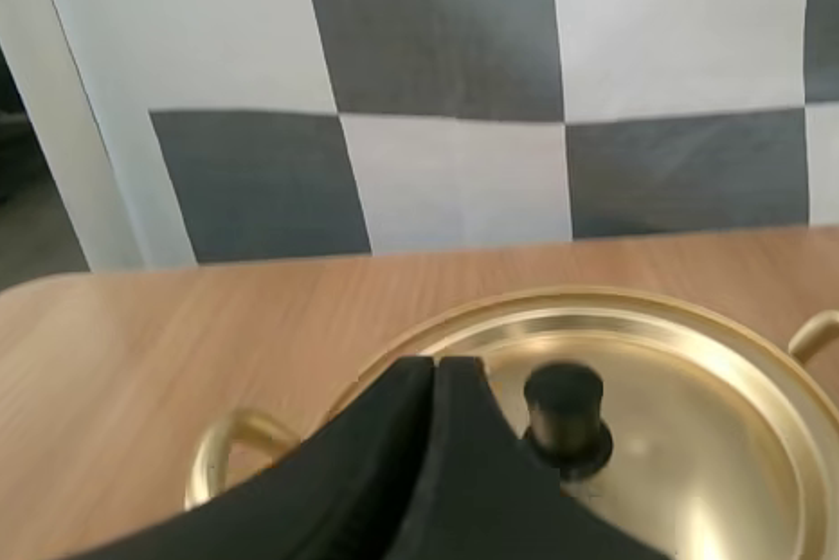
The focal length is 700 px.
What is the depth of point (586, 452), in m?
0.202
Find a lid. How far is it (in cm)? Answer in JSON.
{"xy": [724, 461], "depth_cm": 21.3}
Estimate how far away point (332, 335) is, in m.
0.395
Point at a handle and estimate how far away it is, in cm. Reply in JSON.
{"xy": [256, 429], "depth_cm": 22.1}
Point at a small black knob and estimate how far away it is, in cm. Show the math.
Pixel: (568, 433)
Opposite edges: (568, 362), (568, 478)
Size in the image = 478 − 362 = 116 px
Actual size ≈ 3.2 cm
Depth = focal length × actual size / size in the image = 700 × 3.2 / 116 = 19.3 cm
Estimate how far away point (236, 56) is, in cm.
47.5
